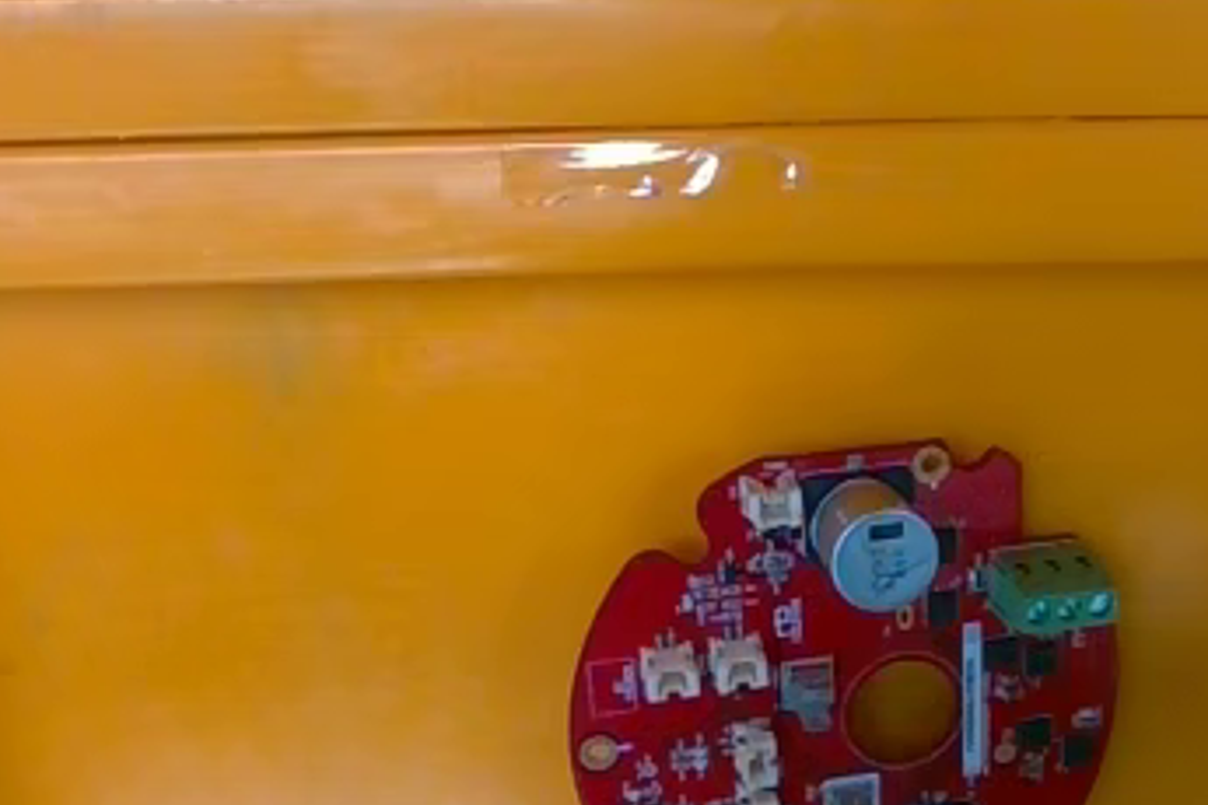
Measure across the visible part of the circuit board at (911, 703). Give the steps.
True span: about 9.1 cm
Edges: (573, 742), (1116, 680)
Apparent span = sqrt((1116 - 573)^2 + (742 - 680)^2) = 547 px
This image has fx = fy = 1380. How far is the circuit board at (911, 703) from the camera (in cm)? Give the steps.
Depth = focal length * true span / apparent span = 1380 * 9.1 / 547 = 23.0 cm
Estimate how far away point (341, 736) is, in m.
0.235
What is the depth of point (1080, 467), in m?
0.223
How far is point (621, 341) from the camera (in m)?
0.216
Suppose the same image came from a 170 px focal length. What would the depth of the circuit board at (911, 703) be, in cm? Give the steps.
Depth = focal length * true span / apparent span = 170 * 9.1 / 547 = 2.8 cm
